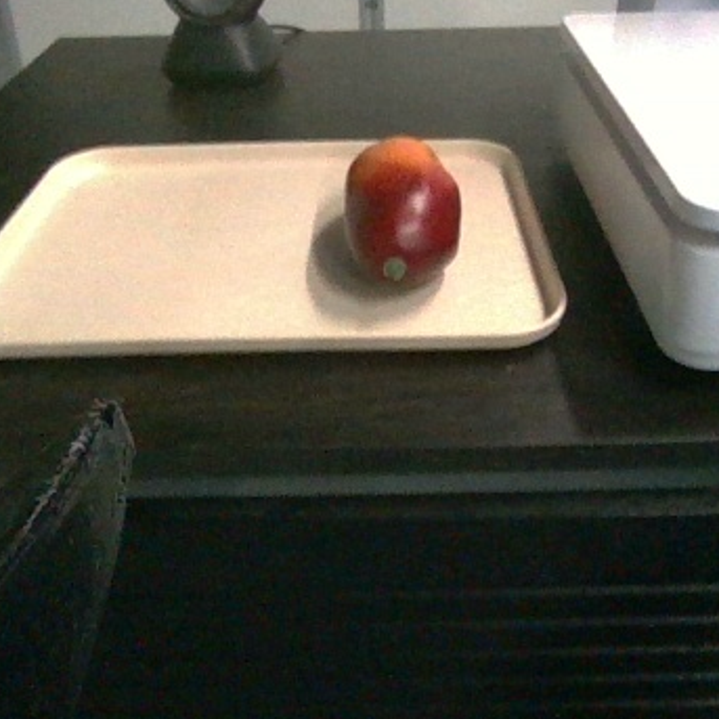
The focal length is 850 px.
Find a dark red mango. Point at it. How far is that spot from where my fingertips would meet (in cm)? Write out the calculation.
Where the fingertips would meet: at (472, 439), depth ≈ 10.0 cm
Dark red mango: at (401, 208), depth ≈ 40.6 cm
Forward = object depth − fingertip depth = 40.6 − 10.0 = 30.6 cm
Right of the fingertips ≈ -0.8 cm
Down from the fingertips ≈ -4.2 cm
Distance = √(forward² + right² + down²) = √(30.6² + (-0.8)² + (-4.2)²) = 30.9 cm
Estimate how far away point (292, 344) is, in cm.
38.5
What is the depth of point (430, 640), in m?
0.371
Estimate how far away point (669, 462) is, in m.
0.339
